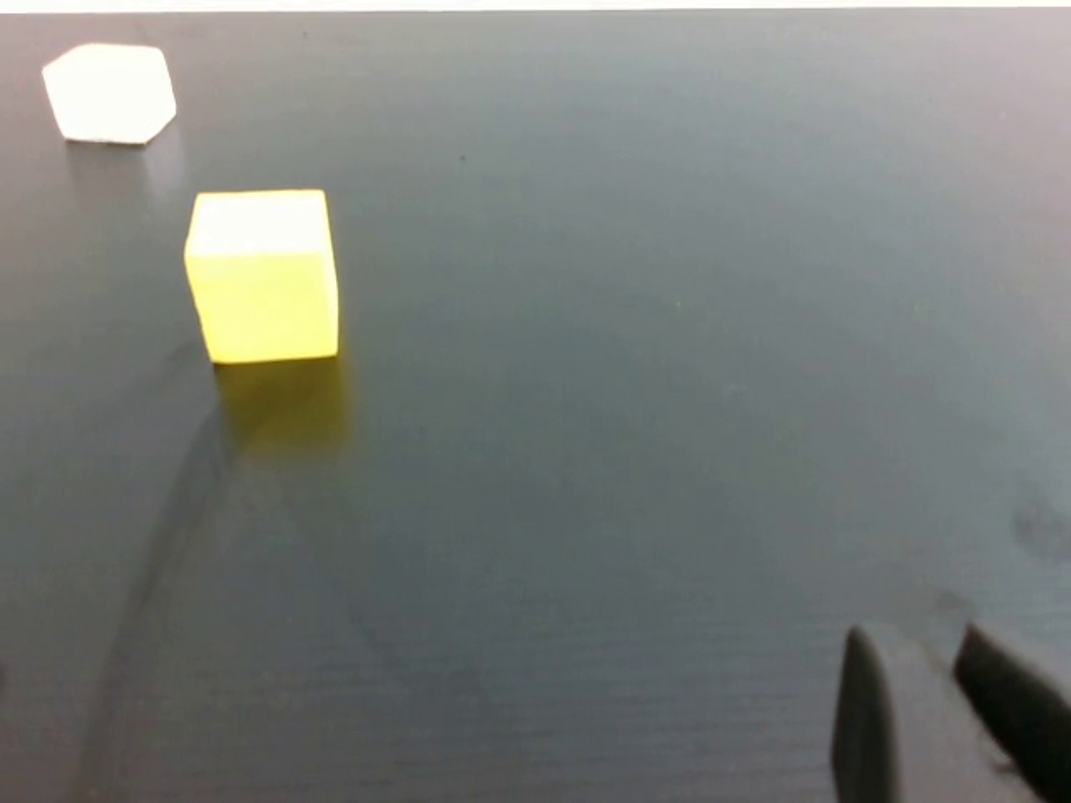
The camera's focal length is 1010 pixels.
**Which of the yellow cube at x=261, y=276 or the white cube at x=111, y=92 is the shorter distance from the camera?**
The yellow cube

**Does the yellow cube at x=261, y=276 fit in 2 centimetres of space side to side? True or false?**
False

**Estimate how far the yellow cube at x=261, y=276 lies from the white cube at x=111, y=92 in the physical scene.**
0.146 metres

